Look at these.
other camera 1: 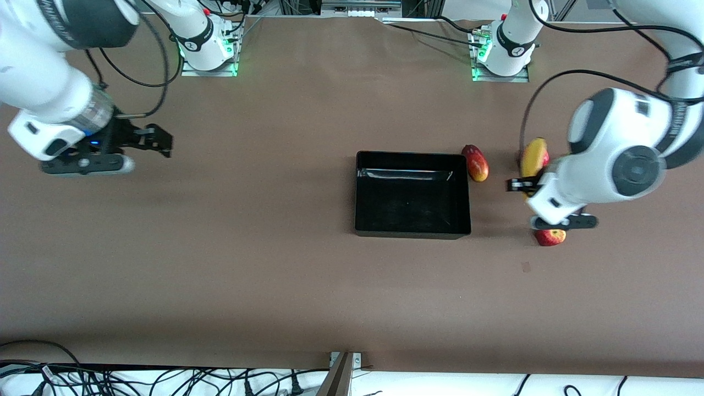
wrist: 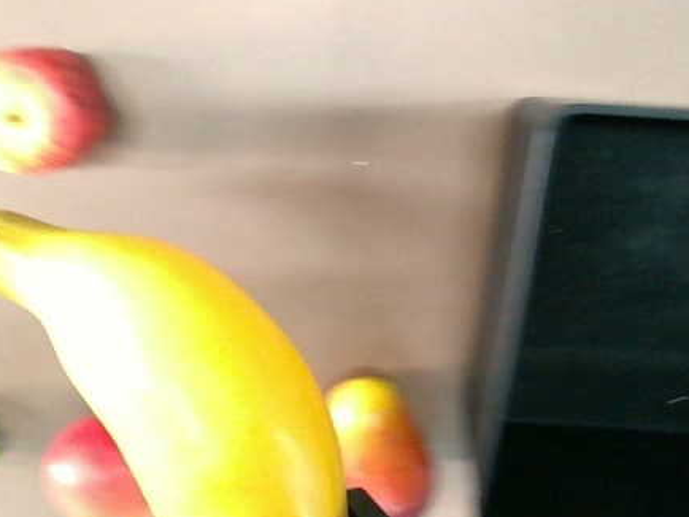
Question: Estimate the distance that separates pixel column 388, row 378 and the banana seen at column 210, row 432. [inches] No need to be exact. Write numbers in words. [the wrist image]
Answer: Thirteen inches.

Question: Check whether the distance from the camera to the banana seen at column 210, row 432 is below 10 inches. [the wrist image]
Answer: Yes.

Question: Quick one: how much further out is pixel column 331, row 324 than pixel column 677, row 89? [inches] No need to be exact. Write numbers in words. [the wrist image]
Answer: Two inches.

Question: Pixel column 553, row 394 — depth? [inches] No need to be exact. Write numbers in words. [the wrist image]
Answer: Seventeen inches.

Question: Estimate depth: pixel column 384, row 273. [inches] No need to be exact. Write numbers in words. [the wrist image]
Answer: Sixteen inches.

